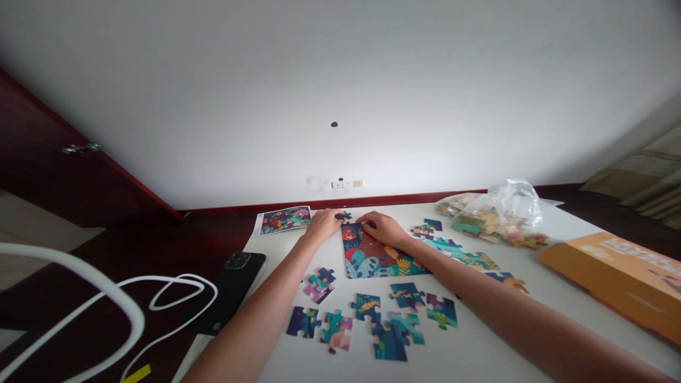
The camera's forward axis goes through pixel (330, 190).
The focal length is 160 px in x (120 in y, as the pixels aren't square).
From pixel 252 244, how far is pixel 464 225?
0.57 metres

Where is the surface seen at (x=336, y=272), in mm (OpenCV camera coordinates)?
(12, 235, 357)

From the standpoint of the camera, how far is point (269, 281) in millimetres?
294

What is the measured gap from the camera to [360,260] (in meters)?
0.38

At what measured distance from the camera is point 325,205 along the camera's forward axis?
5.908 feet

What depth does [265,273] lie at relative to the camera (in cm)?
36.9

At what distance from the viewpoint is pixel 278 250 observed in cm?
42.3

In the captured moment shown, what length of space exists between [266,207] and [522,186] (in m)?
1.86

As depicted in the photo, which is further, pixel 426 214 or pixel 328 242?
pixel 426 214

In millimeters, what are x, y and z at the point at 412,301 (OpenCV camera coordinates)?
(146, 265, 298)

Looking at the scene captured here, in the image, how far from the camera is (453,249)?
1.258ft

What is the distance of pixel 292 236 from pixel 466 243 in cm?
44.1

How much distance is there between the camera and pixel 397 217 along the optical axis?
495mm

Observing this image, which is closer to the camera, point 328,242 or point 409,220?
point 328,242

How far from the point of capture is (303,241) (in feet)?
1.20

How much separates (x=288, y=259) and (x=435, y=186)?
1523 mm

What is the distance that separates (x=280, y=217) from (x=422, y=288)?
0.43 meters

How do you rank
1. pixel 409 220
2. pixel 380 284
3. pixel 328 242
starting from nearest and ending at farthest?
pixel 380 284, pixel 328 242, pixel 409 220

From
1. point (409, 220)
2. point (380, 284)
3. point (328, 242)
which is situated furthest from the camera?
point (409, 220)

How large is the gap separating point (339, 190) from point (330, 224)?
1049mm

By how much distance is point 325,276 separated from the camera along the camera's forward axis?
13.84 inches

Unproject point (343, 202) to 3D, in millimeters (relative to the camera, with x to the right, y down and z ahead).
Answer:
(127, 175, 1817)
